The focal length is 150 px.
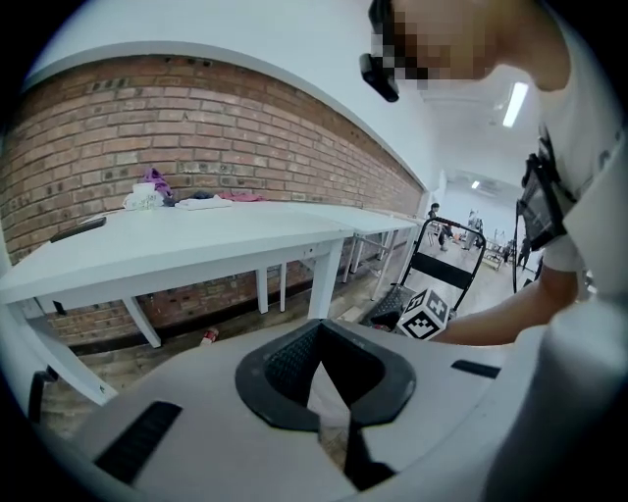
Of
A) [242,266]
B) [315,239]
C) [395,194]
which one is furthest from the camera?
[395,194]

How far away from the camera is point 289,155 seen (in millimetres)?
776

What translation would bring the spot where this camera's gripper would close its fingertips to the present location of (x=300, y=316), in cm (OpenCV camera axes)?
(-11.6, 43.5, 90.5)

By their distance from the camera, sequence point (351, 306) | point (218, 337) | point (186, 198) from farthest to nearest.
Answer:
point (351, 306)
point (218, 337)
point (186, 198)

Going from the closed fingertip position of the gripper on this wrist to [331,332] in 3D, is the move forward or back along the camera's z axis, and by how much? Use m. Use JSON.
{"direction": "back", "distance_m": 0.019}

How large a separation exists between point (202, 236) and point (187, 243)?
3.3 centimetres

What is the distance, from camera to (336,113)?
33.14 inches

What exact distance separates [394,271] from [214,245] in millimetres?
2113

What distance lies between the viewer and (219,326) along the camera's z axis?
0.79m

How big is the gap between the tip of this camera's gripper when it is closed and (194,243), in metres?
0.20

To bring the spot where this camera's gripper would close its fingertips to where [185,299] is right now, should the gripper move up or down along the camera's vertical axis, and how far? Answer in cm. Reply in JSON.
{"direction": "down", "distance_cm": 23.0}

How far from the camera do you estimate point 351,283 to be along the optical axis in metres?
1.49

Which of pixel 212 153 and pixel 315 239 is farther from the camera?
pixel 212 153

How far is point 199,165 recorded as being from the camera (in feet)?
1.66

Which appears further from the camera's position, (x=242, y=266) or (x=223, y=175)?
(x=223, y=175)

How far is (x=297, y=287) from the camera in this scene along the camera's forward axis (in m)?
1.23

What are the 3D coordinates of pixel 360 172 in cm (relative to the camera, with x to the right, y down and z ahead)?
(41.4, -71.0, 125.2)

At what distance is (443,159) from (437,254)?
240.3 centimetres

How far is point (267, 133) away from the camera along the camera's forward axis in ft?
2.11

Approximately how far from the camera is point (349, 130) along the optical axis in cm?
98.6

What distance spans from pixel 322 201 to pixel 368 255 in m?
1.21

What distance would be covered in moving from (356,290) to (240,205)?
4.081 feet

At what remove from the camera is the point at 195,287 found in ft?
2.21

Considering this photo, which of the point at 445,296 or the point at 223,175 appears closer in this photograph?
the point at 223,175

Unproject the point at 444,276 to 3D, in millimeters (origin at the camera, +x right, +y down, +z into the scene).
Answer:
(975, 214, 904)

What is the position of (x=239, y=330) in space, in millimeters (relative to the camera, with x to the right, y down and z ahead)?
(-481, 523, 814)

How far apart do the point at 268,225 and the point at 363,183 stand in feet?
4.33
